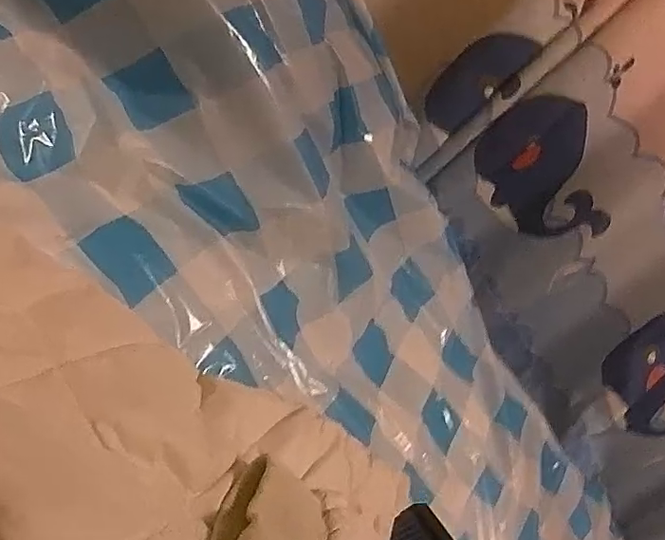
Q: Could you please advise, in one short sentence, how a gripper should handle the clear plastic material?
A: Pinch a loose fold gently and lift it slowly so that the thin plastic doesn't tear.
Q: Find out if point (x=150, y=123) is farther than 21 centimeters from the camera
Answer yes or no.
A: yes
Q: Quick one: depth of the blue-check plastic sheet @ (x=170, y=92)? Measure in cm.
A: 43.0
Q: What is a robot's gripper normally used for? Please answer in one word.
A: Grasping
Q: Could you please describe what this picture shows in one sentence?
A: A shiny, see-through plastic sheet with blue checks lies between a crumpled beige material and a fabric decorated with dark blue whales.
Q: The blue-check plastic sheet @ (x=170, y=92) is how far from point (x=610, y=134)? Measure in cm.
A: 75.4
